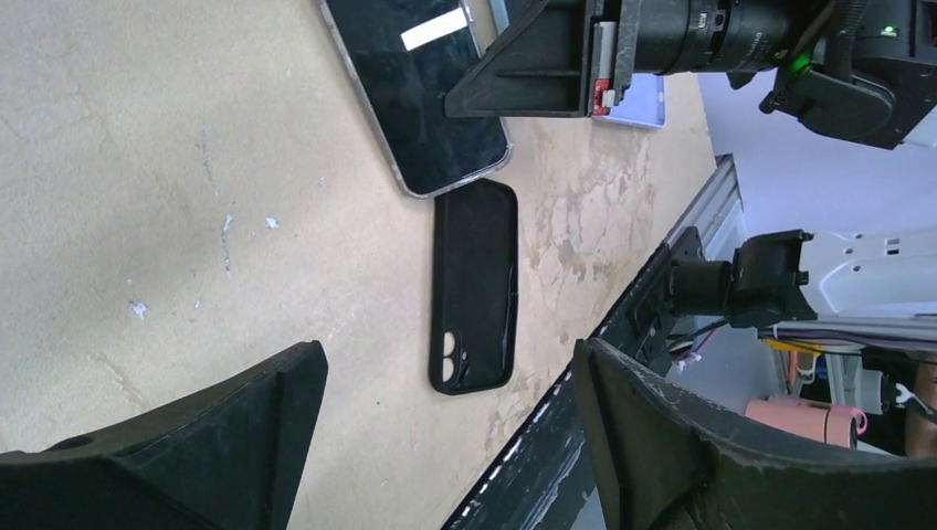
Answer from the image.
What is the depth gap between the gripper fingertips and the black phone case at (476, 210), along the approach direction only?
182 millimeters
